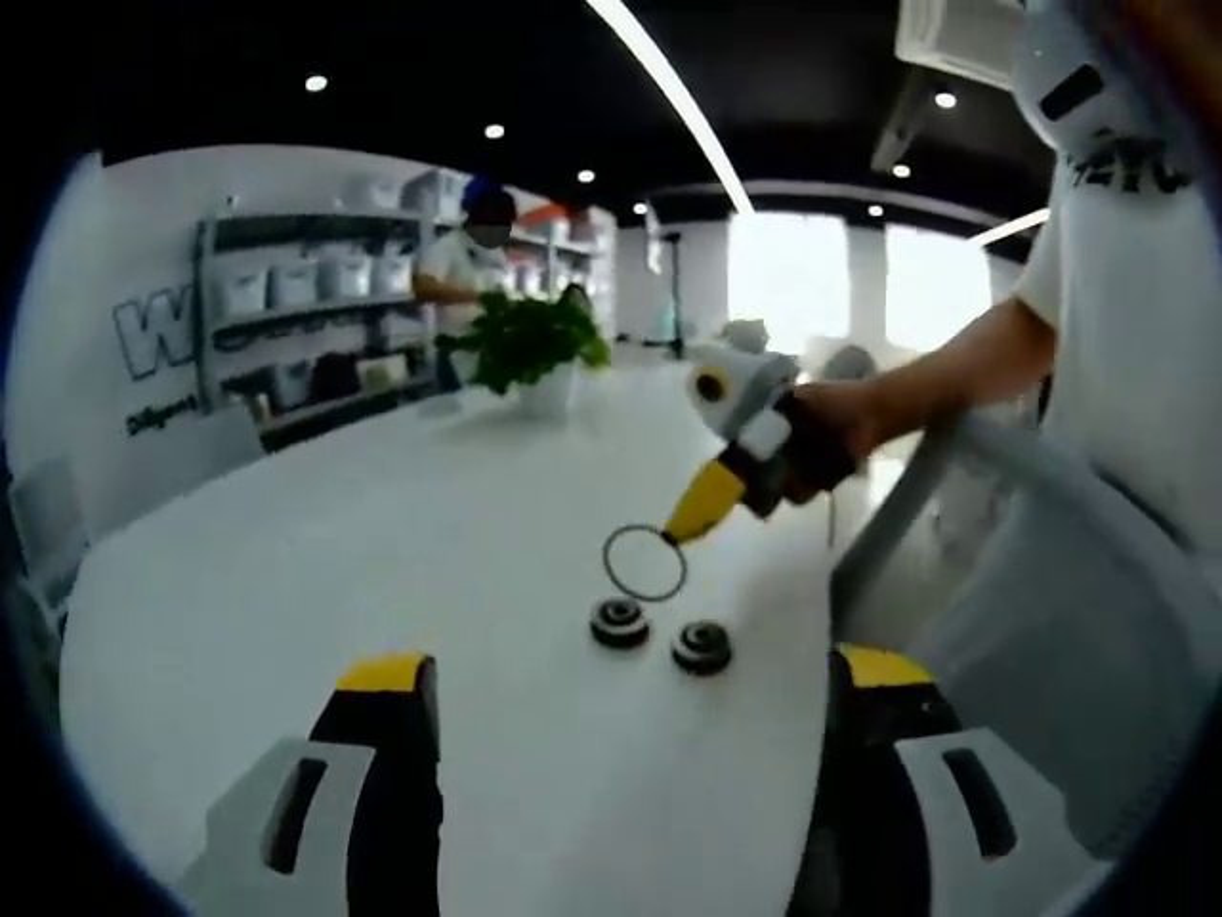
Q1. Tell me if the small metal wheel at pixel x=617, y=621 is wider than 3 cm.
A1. Yes

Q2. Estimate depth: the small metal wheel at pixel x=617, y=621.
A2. 0.276 m

